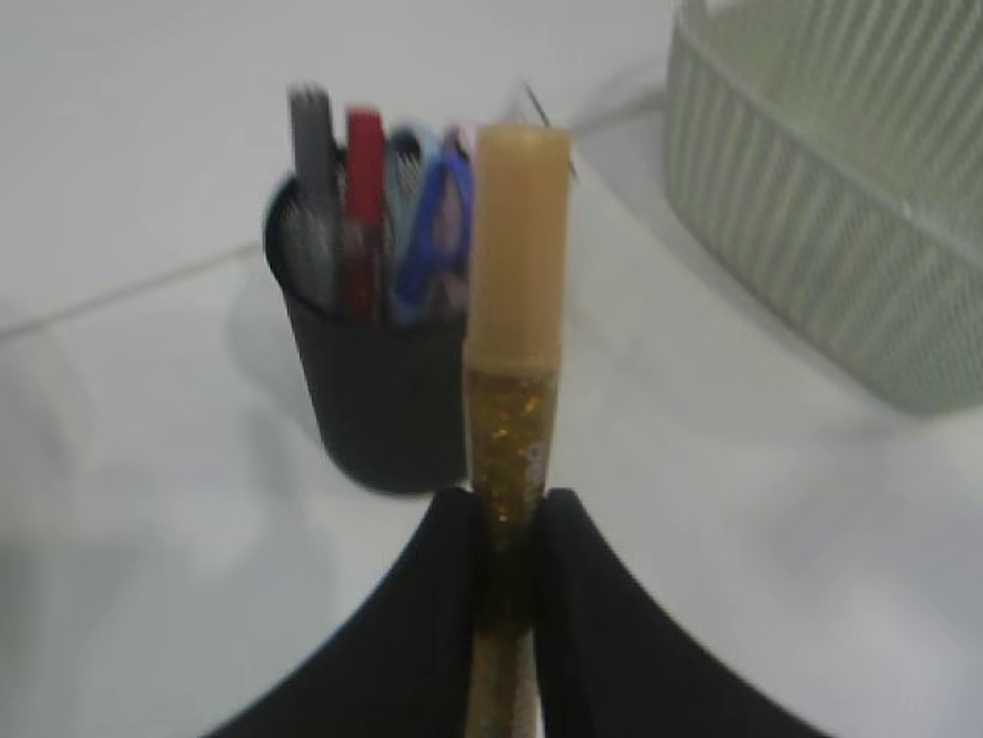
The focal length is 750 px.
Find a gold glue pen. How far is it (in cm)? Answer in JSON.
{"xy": [519, 162], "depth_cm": 9.4}
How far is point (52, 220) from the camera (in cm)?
36.3
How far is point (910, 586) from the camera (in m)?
0.280
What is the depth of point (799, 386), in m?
0.330
